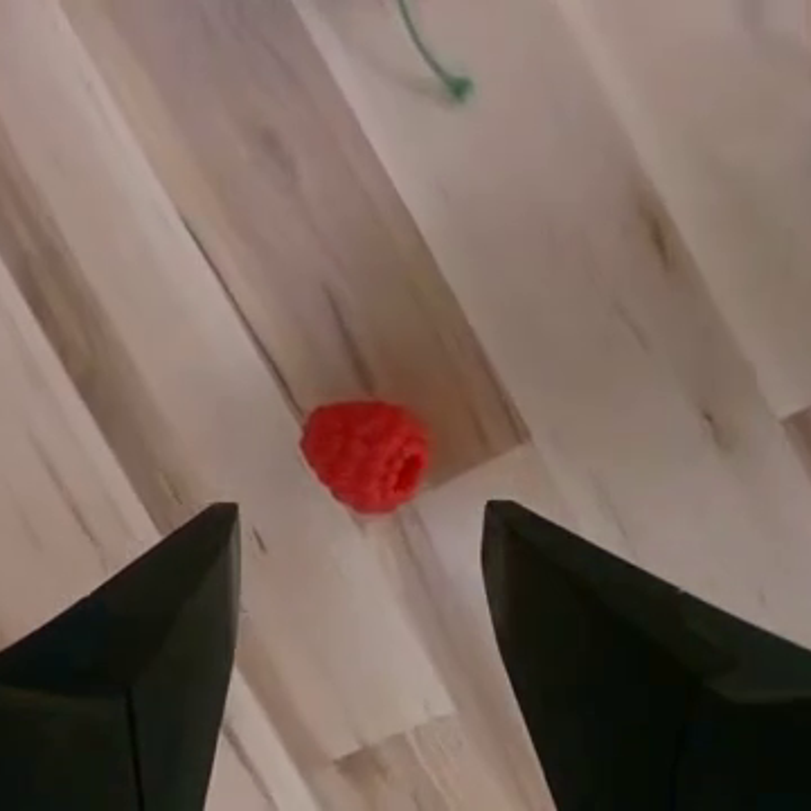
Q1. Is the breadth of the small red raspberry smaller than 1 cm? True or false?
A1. False

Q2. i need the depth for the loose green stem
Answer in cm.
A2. 14.9 cm

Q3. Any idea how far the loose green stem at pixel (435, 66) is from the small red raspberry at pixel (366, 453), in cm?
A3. 8.0 cm

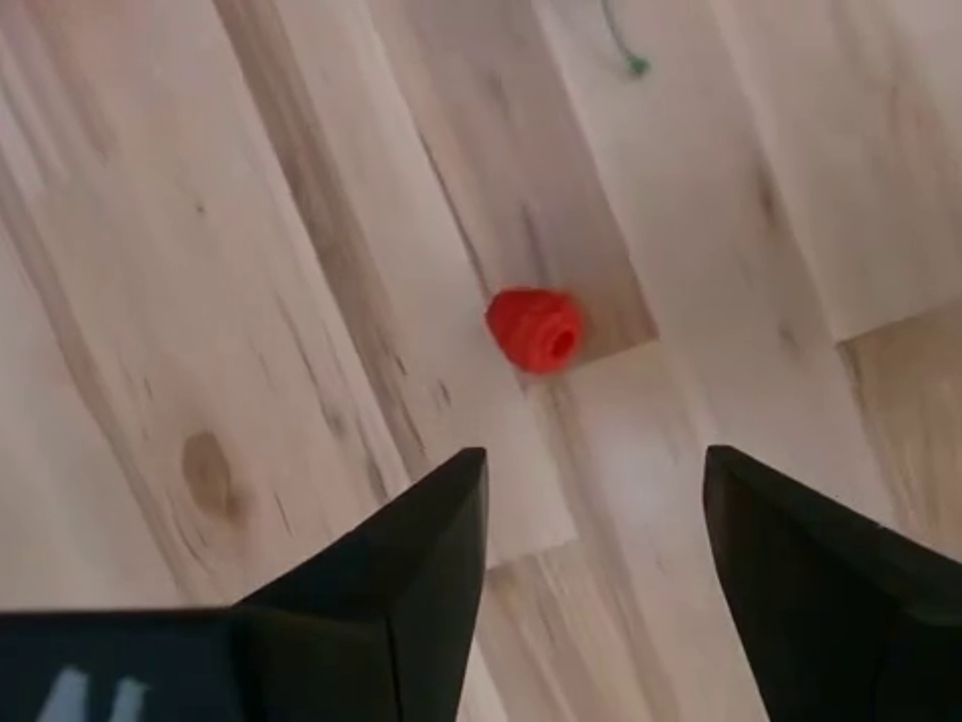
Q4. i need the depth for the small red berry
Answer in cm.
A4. 17.2 cm

